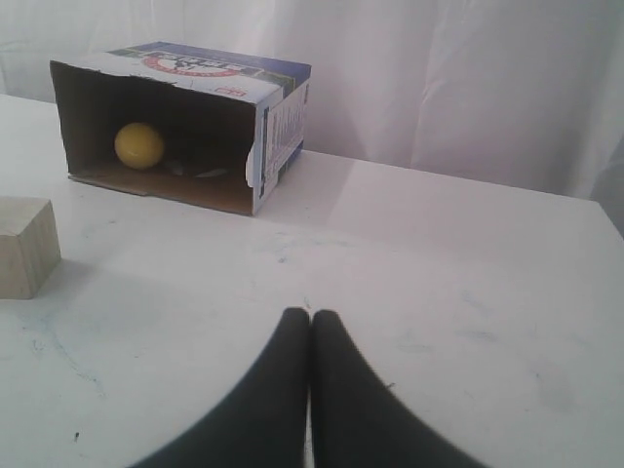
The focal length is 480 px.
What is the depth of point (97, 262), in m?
0.452
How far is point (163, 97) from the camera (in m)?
0.716
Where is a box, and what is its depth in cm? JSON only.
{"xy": [278, 128], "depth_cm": 58.1}
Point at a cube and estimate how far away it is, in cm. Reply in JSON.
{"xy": [24, 247], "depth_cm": 37.8}
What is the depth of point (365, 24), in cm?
73.6
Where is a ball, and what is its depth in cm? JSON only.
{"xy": [139, 145], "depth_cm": 61.9}
